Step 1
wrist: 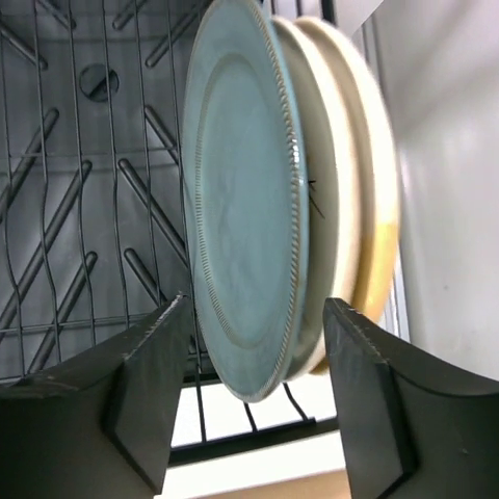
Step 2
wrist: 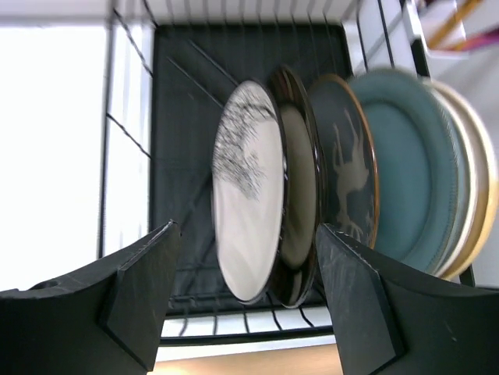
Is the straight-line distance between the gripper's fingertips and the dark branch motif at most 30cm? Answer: Yes.
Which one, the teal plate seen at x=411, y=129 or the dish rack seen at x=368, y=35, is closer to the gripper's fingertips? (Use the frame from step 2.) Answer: teal plate
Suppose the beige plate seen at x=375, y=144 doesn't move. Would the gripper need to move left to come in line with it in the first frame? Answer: No.
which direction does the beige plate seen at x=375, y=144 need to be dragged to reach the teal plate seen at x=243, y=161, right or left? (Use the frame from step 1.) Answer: left
